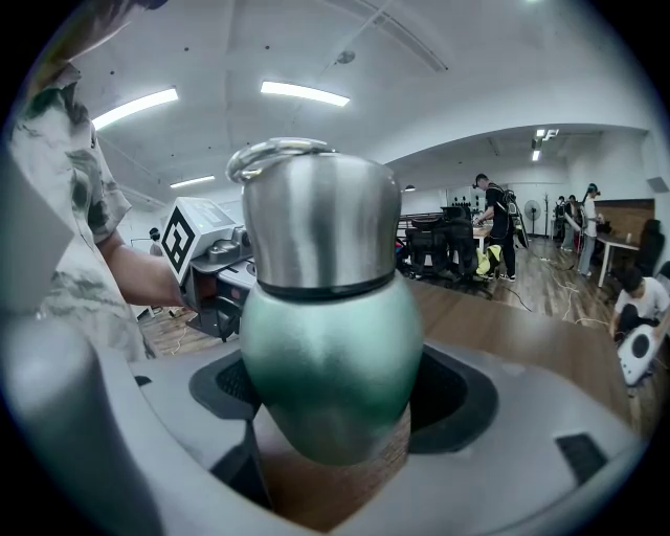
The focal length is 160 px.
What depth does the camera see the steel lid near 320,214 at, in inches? ~2.4 inches.
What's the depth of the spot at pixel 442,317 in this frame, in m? ~0.446 meters.
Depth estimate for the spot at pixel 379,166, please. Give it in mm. ~66 millimeters.
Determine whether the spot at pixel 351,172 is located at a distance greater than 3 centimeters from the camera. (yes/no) Yes.
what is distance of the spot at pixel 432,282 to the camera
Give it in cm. ~209.5 centimeters.
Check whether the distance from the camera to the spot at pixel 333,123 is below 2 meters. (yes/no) No.
